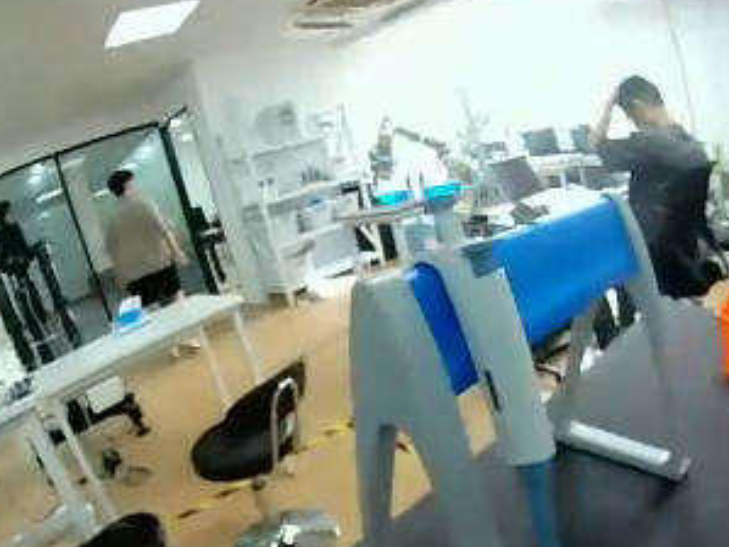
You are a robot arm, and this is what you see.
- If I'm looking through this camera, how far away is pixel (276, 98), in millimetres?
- 4953 millimetres
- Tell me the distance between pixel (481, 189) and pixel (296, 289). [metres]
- 2.342 metres
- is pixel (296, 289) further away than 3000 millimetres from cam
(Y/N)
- Y
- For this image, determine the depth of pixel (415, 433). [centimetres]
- 25.0 centimetres
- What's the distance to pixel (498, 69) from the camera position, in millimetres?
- 6032 millimetres
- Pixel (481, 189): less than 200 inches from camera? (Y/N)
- Y
